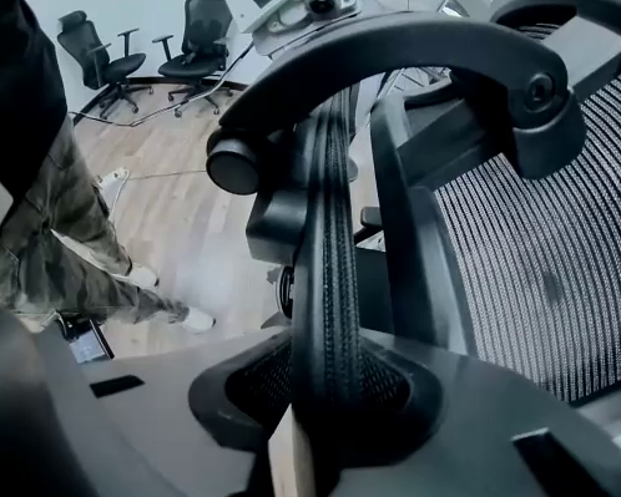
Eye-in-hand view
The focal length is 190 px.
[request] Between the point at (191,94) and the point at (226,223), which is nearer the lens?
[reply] The point at (226,223).
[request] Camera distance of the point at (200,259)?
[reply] Roughly 38.4 inches.
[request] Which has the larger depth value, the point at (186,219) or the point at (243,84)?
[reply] The point at (243,84).
